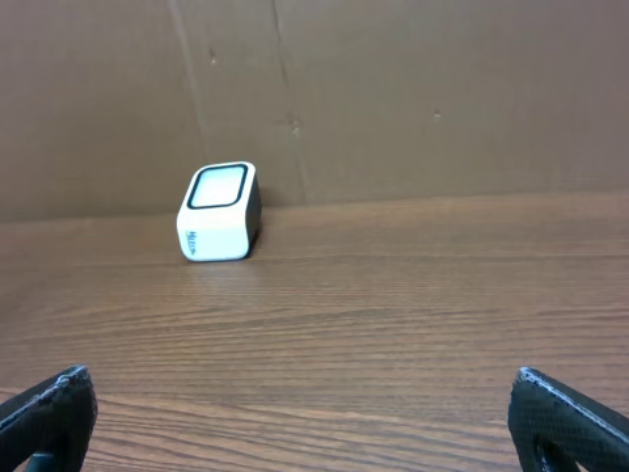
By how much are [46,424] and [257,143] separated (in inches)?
22.97

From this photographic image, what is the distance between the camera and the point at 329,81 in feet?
1.866

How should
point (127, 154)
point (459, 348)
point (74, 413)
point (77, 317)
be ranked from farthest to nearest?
point (127, 154), point (77, 317), point (459, 348), point (74, 413)

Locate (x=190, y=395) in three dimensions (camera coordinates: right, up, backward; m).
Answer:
(-0.099, -0.127, -0.337)

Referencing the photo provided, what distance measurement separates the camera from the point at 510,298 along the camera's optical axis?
0.391 meters

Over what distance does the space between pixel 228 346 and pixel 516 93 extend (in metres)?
0.453

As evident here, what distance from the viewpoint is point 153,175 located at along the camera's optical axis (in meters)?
0.696

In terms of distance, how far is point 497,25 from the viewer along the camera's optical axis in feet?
1.640

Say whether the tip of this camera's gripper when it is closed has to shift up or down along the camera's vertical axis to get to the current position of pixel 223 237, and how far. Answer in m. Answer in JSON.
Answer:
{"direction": "up", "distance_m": 0.032}

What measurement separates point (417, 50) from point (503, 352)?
0.376 m

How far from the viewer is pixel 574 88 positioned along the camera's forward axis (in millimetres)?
514

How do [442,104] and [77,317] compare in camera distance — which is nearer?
[77,317]

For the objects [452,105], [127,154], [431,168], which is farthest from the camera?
[127,154]

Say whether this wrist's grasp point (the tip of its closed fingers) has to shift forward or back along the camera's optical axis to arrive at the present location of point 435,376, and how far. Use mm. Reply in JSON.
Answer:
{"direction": "forward", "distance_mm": 226}

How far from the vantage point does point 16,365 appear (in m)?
0.402

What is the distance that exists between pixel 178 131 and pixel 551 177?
53.5cm

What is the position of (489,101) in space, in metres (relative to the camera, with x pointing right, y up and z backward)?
(0.220, 0.170, -0.540)

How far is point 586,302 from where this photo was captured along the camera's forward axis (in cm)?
37.2

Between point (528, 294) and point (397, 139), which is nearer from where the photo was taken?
point (528, 294)

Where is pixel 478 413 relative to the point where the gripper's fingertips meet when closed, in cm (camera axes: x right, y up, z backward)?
(11.4, -8.5, -19.4)

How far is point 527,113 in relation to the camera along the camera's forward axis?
53.8 cm

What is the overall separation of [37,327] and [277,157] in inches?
14.82

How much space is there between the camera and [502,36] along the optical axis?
504 millimetres

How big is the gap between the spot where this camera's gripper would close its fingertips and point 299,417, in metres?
0.231

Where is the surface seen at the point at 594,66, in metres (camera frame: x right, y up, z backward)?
(0.326, 0.198, -0.500)

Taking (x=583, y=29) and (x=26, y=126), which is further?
(x=26, y=126)

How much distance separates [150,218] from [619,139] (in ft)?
2.222
